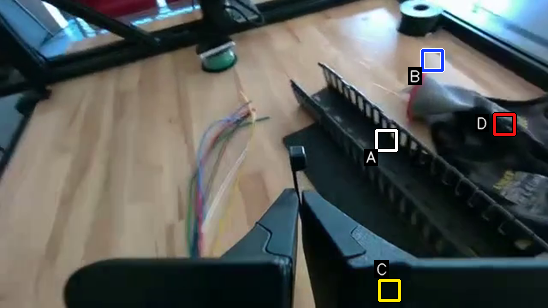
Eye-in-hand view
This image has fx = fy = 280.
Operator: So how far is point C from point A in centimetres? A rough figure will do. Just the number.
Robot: 30
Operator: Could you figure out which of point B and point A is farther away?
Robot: point B
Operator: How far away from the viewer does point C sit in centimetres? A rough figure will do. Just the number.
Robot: 4
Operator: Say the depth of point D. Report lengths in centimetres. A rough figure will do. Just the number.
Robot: 27
